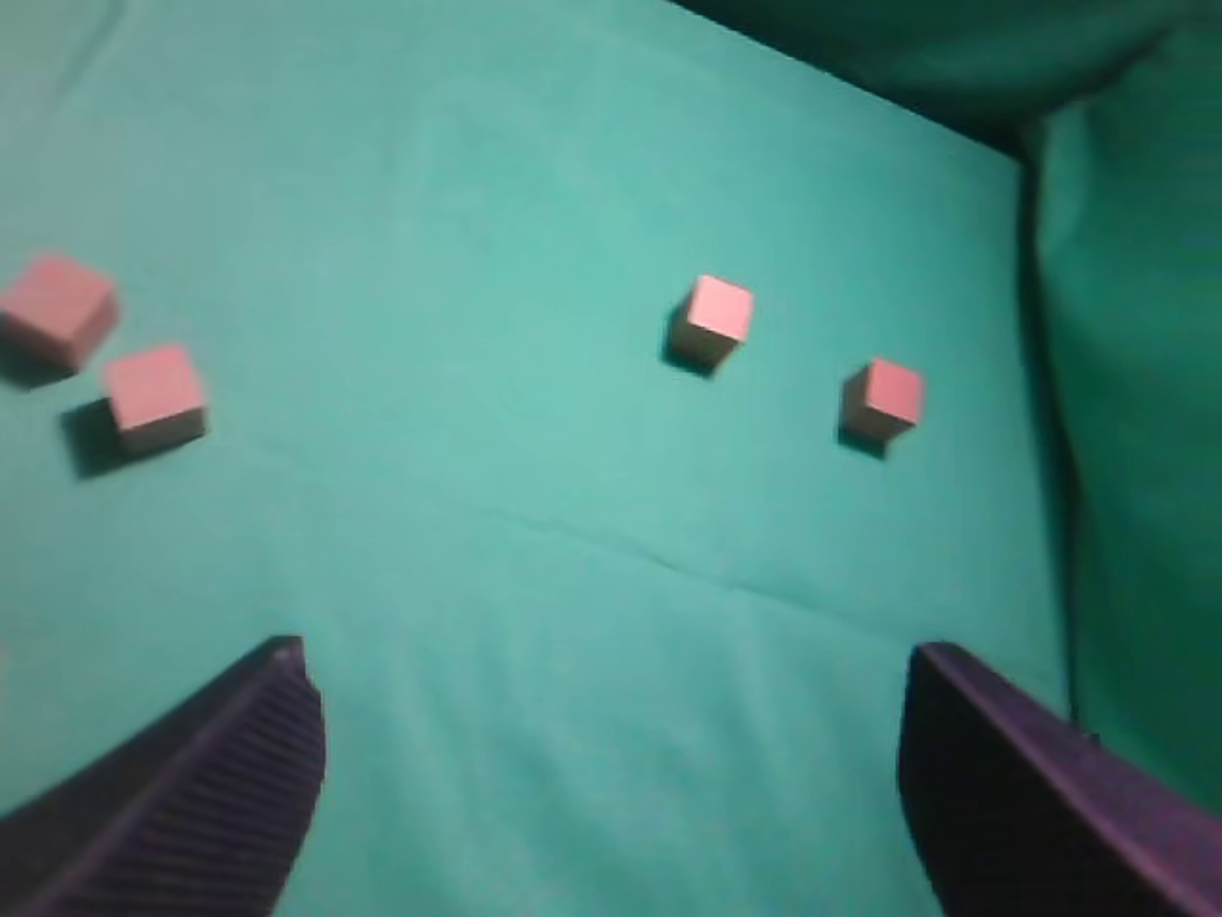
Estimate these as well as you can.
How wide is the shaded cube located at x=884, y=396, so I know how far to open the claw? About 0.041 m.
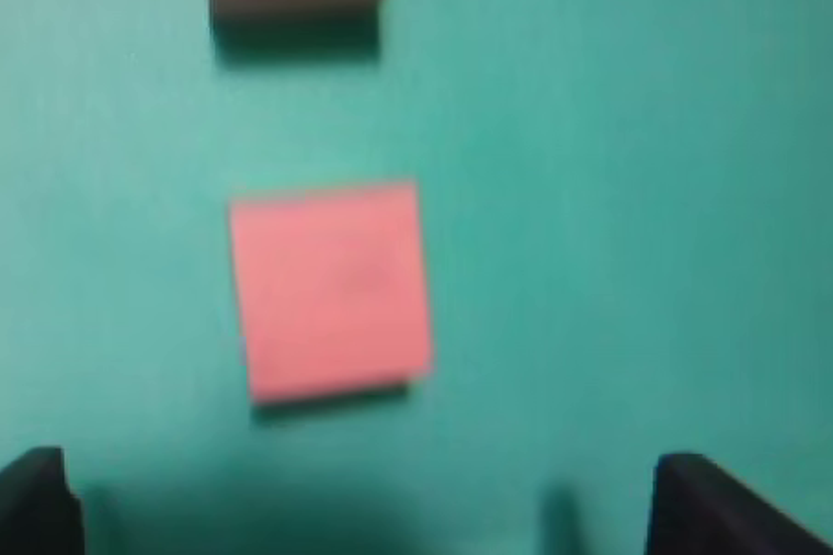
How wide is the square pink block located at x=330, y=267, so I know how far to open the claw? About 0.030 m.
